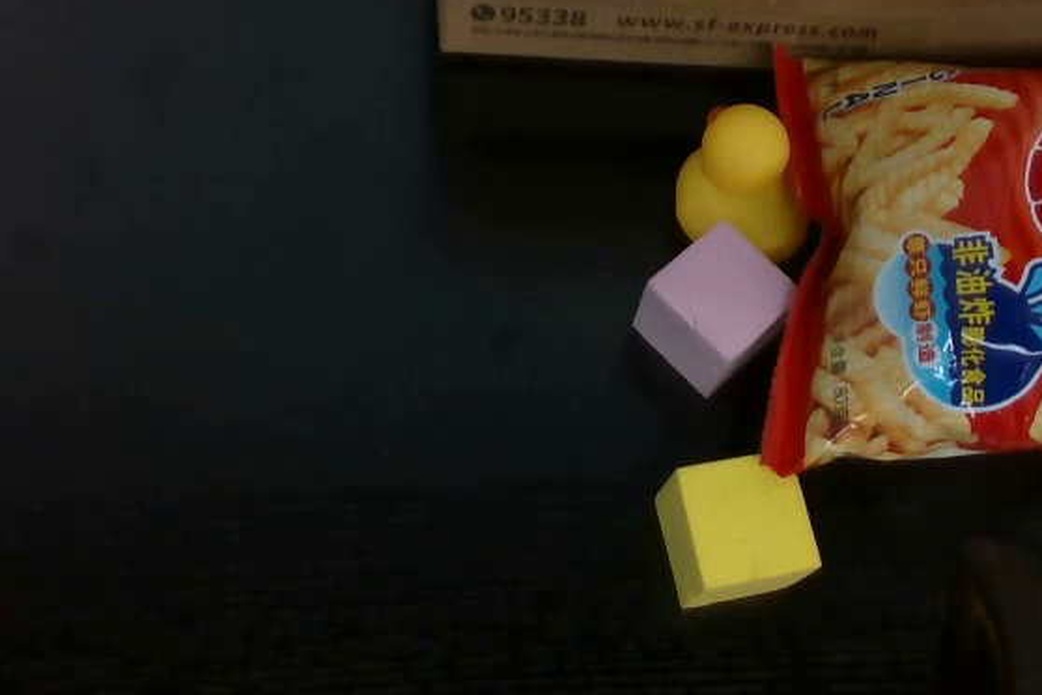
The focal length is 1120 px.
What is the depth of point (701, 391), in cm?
36.8
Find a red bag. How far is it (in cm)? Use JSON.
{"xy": [992, 303], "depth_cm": 31.2}
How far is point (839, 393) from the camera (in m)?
0.32
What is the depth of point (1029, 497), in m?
0.36
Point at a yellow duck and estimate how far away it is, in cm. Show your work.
Location: (744, 170)
Edge pixels: (683, 163), (790, 189)
Size in pixels = √((790 - 683)² + (189 - 163)²) = 110 px
True size ≈ 3.8 cm
Depth = focal length · true size / size in pixels = 1120 · 3.8 / 110 = 38.7 cm
